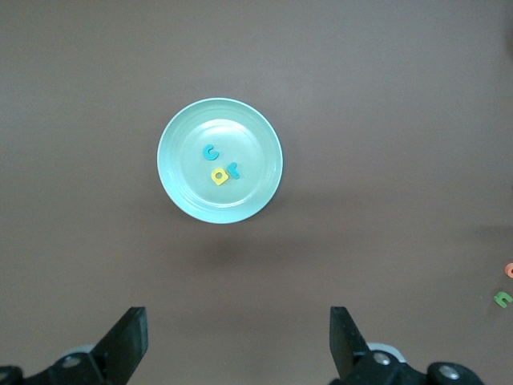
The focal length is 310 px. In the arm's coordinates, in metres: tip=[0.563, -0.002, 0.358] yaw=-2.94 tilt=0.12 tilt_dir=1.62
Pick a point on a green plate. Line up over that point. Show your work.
Green plate: at (220, 156)
Spot straight below the gripper: (256, 188)
Error right in the image ≈ -0.059 m
Error up in the image ≈ 0.053 m
Image right, in the arm's axes = (cos(yaw), sin(yaw)) = (cos(-2.94), sin(-2.94)) = (-0.980, -0.200)
Image up, in the arm's axes = (-sin(yaw), cos(yaw)) = (0.200, -0.980)
Move = error right × image right + error up × image up = -0.059 × (-0.980, -0.200) + 0.053 × (0.200, -0.980) = (0.068, -0.040) m
Goal = tip + move = (0.563, -0.002) + (0.068, -0.040) = (0.631, -0.042) m
Distance to move = √(0.068² + (-0.040)²) = 0.079 m
Lined up already (within 0.02 m)? 0.079 ≥ 0.02, so no
